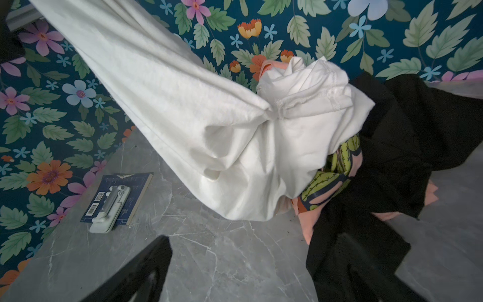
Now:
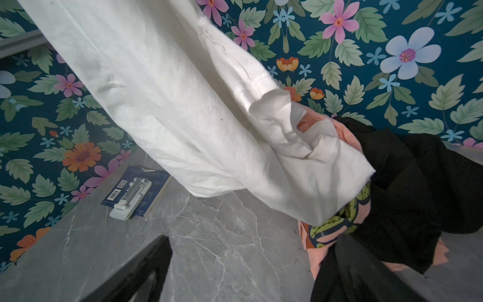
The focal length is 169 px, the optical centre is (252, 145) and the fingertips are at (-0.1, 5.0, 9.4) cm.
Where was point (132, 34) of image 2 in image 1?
out of view
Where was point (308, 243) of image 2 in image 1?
[300, 208]
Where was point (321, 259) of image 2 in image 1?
[314, 222]
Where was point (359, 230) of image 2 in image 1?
[352, 184]
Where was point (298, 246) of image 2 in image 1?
[289, 217]
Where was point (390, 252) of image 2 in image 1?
[383, 201]
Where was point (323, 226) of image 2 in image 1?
[315, 186]
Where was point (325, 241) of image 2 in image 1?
[318, 202]
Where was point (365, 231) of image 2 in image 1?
[356, 186]
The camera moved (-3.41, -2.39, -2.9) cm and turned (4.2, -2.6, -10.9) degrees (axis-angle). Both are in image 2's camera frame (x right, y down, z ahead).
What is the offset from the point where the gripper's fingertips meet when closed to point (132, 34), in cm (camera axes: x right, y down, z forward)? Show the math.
Match in image 1: out of view, so can't triangulate
Depth ≈ 12.3 cm
Right of the camera ≈ -8.8 cm
Down from the camera ≈ -7.6 cm
From the fingertips = (right, down, depth) − fingertips = (-8.8, -7.6, 12.3) − (-0.1, 5.0, 9.4) = (-8.7, -12.6, 2.9) cm
Between the fingers? no
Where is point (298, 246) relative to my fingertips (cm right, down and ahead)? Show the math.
Match in image 1: (289, 217)
Lens distortion: small
With the camera's turn undone = (289, 217) rotated by (-4.2, 2.6, 10.9) degrees = (282, 240)
Shift in x = 282 − 298 = -16 px
Pixels from centre = 282 − 252 = 30 px
Depth = (focal length × move right − pixels from centre × move ahead) / shift = (169 × (-3.41) − 30 × (-2.9)) / (-16) = (-576.29 − (-87)) / (-16) = -489.29 / (-16) = 30.6 cm
Right of the camera ≈ 8.4 cm
Down from the camera ≈ 17.1 cm
From the fingertips = (right, down, depth) − fingertips = (8.4, 17.1, 30.6) − (-0.1, 5.0, 9.4) = (8.5, 12.1, 21.2) cm
Between the fingers? no
